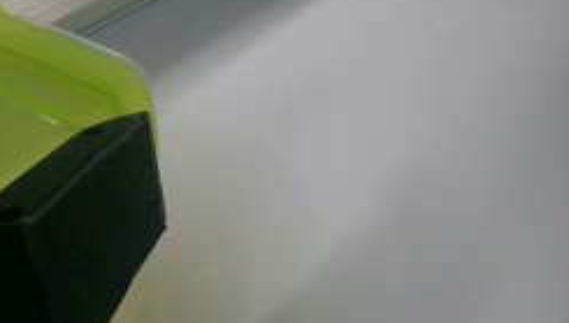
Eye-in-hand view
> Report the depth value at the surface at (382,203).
Maybe 0.173 m.
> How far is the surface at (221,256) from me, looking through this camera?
About 0.164 m.
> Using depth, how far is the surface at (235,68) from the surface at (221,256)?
Roughly 0.084 m in a straight line.
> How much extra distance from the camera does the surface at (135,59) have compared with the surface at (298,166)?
The surface at (135,59) is farther by 0.034 m.
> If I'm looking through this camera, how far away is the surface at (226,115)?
About 0.199 m.
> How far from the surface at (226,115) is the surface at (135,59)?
Around 0.050 m.
